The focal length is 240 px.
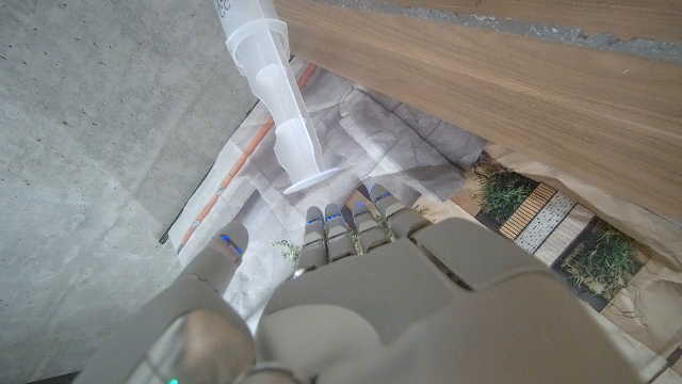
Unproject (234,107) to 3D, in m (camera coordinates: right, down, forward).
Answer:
(-0.387, -0.319, 0.918)

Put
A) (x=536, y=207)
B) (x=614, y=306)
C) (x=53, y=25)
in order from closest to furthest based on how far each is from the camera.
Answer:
1. (x=614, y=306)
2. (x=536, y=207)
3. (x=53, y=25)

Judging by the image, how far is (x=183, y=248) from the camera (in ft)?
2.953

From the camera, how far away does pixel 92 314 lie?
953 millimetres

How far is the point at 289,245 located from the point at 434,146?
456mm

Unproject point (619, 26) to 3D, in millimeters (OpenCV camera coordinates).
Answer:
(263, -145, 221)

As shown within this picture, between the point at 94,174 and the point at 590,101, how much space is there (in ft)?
3.779

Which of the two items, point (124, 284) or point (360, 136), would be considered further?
point (124, 284)

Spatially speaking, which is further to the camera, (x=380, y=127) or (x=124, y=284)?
(x=124, y=284)

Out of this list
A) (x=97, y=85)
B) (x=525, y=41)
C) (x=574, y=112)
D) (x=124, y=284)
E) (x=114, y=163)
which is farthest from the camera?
(x=124, y=284)

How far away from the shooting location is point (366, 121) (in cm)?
67.1

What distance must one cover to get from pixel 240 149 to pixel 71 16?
47.6 cm

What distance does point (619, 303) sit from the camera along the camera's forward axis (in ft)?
1.140

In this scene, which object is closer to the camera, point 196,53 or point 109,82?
point 109,82

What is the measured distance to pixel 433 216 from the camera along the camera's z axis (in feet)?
1.613

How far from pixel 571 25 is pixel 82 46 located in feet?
3.160

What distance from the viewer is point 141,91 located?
28.08 inches

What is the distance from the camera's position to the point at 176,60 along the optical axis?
732 mm

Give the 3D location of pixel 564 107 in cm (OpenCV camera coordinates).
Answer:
(31.1, -11.3, 32.5)

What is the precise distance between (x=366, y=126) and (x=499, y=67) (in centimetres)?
35.6

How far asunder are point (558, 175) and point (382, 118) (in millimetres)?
388

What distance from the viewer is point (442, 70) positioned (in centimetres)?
42.7

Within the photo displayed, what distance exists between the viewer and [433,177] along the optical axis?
529 millimetres
